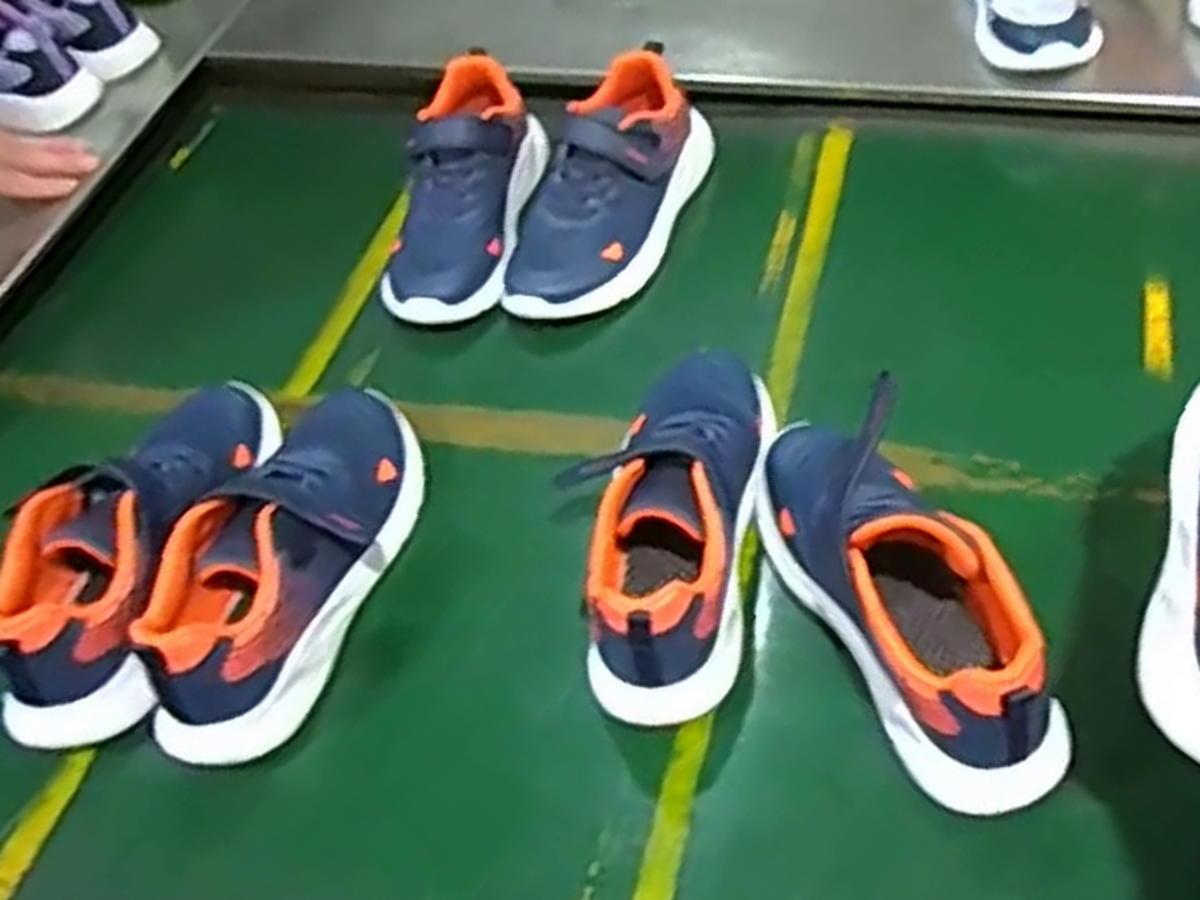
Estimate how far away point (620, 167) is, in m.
0.878
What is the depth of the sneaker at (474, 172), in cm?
92.9
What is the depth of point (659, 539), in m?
0.667
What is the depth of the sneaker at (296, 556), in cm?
71.8
